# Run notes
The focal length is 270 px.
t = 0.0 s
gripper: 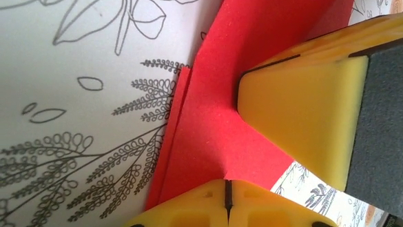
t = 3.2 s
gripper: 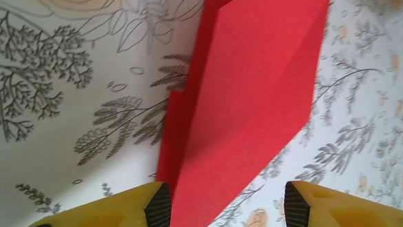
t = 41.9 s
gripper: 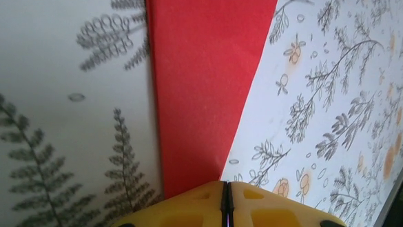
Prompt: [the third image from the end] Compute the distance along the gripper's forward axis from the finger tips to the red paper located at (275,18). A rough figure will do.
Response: About 28 mm.

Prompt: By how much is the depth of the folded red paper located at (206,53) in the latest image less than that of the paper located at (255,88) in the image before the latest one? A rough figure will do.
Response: 41 mm.

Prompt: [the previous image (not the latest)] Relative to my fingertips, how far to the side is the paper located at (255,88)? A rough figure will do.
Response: 14 mm right.

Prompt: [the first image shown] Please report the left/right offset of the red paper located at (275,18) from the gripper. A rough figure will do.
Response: 17 mm right.

